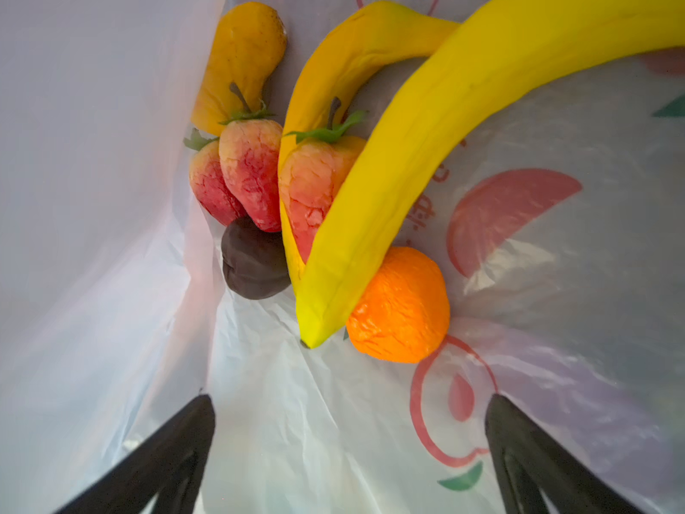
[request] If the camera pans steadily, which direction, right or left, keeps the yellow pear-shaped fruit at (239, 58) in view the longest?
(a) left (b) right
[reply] a
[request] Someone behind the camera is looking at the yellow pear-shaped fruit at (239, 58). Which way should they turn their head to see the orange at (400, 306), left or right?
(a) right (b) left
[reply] a
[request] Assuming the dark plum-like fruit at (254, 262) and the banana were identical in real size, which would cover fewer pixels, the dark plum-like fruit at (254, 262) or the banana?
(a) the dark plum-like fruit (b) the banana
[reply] a
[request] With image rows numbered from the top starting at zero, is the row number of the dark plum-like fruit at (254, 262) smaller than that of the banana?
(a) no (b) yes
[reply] a
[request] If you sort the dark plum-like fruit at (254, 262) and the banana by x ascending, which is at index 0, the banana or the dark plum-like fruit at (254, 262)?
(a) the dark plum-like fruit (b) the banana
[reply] a
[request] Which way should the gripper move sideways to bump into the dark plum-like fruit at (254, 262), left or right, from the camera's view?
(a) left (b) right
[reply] a
